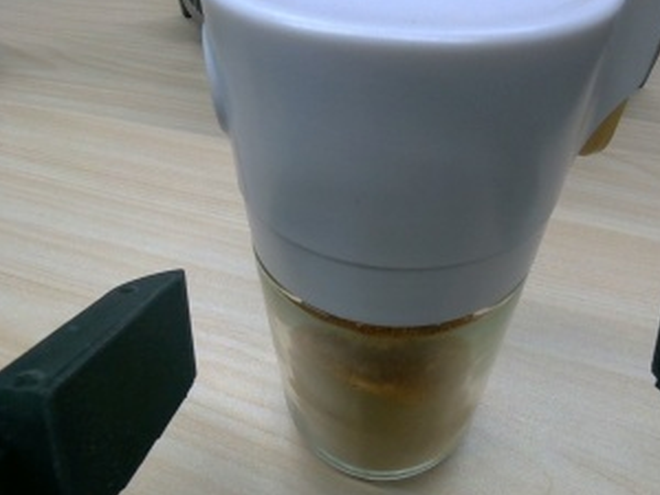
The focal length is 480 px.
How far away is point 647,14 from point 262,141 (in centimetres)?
6.7

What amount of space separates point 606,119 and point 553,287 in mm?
140

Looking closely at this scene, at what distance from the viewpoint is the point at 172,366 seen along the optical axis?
8.6cm

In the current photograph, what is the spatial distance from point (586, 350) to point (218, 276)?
0.17 metres

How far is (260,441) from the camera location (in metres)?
0.17

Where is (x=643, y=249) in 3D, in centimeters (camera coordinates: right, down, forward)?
(16.0, 0.1, 22.9)

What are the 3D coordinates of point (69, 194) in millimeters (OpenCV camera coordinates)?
(-140, -29, 274)

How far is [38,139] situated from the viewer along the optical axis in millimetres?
314

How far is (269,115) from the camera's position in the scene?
0.07 meters

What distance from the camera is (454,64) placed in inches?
2.25

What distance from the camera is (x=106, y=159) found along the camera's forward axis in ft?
0.97

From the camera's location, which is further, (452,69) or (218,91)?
(218,91)

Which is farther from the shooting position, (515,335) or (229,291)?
(229,291)

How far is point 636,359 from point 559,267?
5.5 cm

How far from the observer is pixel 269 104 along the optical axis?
6.9cm

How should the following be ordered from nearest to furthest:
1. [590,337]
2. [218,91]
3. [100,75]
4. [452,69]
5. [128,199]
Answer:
[452,69], [218,91], [590,337], [128,199], [100,75]

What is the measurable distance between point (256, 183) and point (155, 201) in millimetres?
201

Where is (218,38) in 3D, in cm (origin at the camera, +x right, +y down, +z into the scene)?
(-1.6, -3.0, 7.1)

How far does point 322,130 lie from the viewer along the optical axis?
67 mm

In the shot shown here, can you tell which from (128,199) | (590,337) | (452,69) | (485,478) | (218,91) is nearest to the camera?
(452,69)

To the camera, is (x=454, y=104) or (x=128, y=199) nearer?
(x=454, y=104)

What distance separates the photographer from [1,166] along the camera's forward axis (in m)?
0.29

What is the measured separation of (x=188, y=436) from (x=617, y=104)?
0.540 feet
